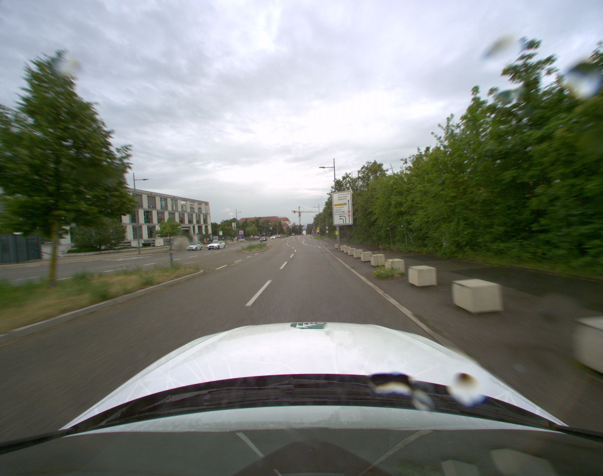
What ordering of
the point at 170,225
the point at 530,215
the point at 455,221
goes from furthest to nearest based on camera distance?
the point at 170,225
the point at 455,221
the point at 530,215

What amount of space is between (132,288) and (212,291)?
2332 millimetres

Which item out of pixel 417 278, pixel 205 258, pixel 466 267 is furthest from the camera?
pixel 205 258

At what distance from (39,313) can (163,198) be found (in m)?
72.1

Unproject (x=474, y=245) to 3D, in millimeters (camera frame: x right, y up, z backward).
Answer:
(7161, -375, -9574)

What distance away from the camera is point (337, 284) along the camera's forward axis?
6940mm

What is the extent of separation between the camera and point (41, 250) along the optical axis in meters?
23.0

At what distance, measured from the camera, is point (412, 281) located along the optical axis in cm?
625

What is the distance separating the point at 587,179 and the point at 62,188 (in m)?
14.4

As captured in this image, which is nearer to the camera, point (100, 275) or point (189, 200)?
point (100, 275)

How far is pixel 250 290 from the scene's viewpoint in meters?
6.42

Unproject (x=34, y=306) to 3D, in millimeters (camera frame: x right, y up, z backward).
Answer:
(-5725, -1467, -4766)

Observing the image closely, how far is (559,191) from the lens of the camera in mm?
6905

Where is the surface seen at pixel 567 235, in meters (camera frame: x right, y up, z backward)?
(7.04, 0.04, -6.05)

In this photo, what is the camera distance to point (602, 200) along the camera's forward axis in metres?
5.50

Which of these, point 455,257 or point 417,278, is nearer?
point 417,278

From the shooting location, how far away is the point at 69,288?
6260 millimetres

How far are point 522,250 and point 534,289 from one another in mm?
3834

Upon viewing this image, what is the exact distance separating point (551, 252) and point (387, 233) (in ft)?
44.6

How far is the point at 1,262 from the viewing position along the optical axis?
2137 centimetres

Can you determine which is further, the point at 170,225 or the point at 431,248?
the point at 170,225

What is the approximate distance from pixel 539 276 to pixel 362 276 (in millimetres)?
4603

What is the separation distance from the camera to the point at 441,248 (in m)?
11.2
